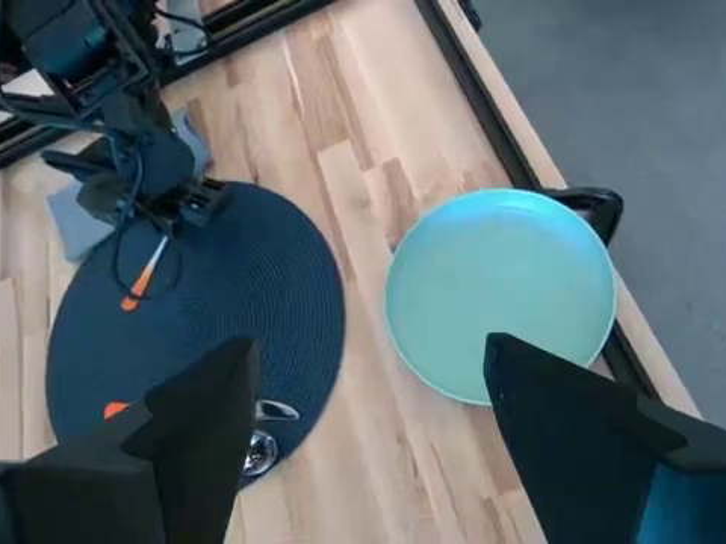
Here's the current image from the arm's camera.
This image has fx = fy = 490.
**Find the real distance, not the image one, between point column 179, row 458 and point column 472, row 345. A rough figure will do.**
41 cm

**Depth of point column 217, row 123 minus depth of point column 472, row 345? A rough figure will do.**
19 cm

**How far off is point column 667, row 250 from whoever took this picture? A rough figure will do.**
122 cm

**What's the camera-distance offset of point column 303, row 476 beyond point column 179, row 458? A rough figure will do.**
40 cm

